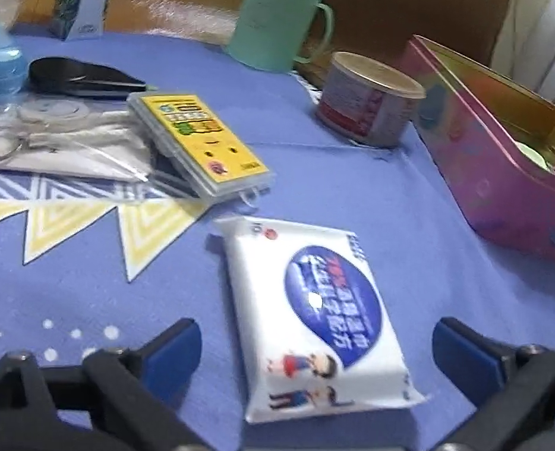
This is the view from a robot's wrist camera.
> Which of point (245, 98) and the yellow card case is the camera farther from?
point (245, 98)
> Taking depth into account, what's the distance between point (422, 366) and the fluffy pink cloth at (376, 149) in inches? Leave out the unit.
fluffy pink cloth not visible
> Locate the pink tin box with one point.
(538, 176)
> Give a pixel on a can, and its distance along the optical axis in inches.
(366, 99), 13.1 in
